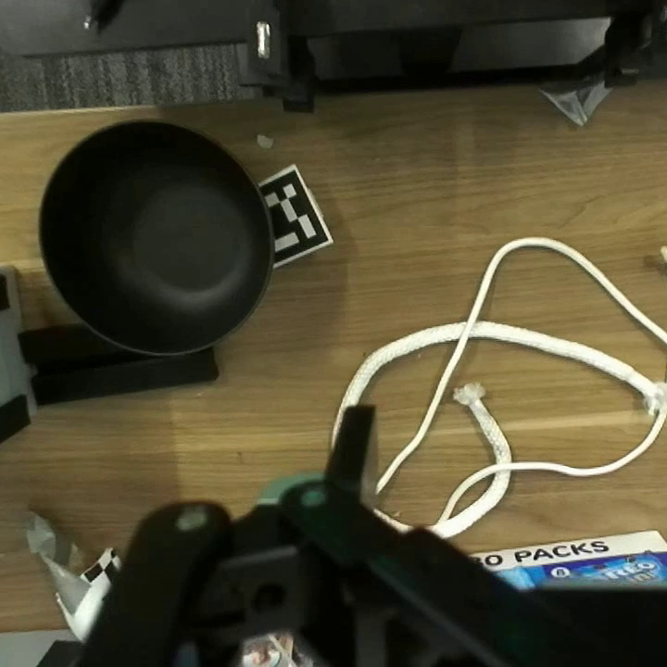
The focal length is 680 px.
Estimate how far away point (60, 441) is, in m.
0.609
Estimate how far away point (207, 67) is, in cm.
122.9
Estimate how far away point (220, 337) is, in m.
0.509
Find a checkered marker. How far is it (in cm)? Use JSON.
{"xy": [295, 216], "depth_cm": 54.2}
